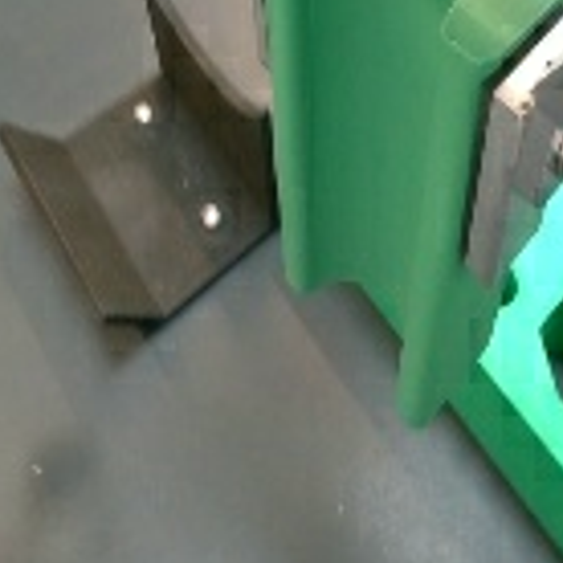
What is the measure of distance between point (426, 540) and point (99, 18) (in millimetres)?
337

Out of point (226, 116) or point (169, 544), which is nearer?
point (169, 544)

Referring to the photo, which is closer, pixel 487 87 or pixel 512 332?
pixel 487 87

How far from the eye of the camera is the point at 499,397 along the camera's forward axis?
0.28 m

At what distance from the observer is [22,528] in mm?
314

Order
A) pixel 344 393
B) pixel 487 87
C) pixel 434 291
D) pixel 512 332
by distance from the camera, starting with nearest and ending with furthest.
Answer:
1. pixel 487 87
2. pixel 434 291
3. pixel 512 332
4. pixel 344 393

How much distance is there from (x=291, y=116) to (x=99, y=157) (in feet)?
0.86

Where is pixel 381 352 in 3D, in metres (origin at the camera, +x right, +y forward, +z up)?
(0.054, 0.337, -0.029)

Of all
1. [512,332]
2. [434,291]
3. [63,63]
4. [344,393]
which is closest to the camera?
[434,291]

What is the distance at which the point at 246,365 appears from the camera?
13.38 inches

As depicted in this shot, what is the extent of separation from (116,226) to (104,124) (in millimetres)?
60

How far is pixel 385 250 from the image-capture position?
0.17 m

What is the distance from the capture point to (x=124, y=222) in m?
0.37

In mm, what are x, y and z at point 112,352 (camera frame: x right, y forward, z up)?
(-87, 348, -28)

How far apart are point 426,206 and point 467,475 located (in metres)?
0.21

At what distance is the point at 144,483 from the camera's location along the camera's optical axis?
318 millimetres

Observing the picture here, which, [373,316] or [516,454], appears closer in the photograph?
[516,454]

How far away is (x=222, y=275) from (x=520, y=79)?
27.2 centimetres

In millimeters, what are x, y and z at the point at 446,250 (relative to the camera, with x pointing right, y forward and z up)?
(34, 129, 5)

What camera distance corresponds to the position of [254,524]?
30.6cm

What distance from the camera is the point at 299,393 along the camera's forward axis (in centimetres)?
33.2

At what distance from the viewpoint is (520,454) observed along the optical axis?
0.924ft

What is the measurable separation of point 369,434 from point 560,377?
0.10 meters
